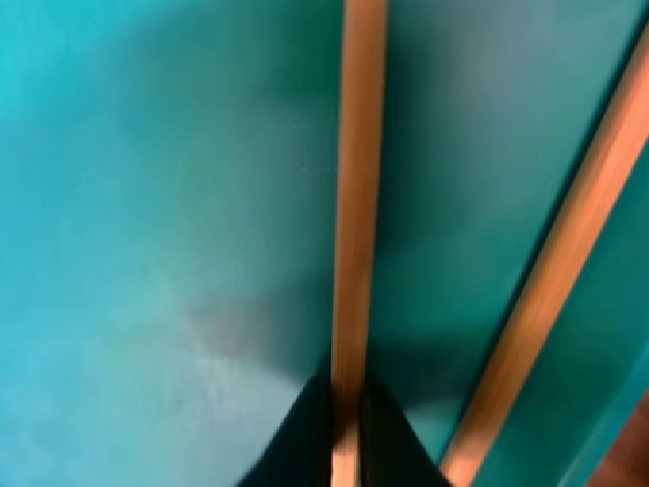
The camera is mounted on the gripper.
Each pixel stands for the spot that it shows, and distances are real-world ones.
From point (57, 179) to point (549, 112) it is 4 inches.
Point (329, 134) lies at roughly 3 inches from the camera.
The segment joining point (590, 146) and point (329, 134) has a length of 2 inches.
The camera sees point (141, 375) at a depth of 4 inches.
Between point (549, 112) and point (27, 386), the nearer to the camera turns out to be point (549, 112).
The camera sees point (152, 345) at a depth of 4 inches.
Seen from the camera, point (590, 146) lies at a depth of 3 inches.
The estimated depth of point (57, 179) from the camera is 3 inches.
